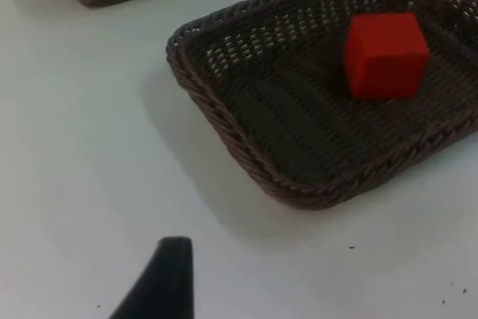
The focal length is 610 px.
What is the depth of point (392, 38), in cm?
47.9
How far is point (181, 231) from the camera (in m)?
0.444
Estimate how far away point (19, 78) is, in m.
0.544
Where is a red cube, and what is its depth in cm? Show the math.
Position in the image: (387, 52)
Opposite edges: (343, 56), (429, 56)
Span in the image = 429 - 343 = 86 px
Real span ≈ 6.8 cm
Distance from the camera = focal length * real span / span in the image = 610 * 6.8 / 86 = 48.2 cm
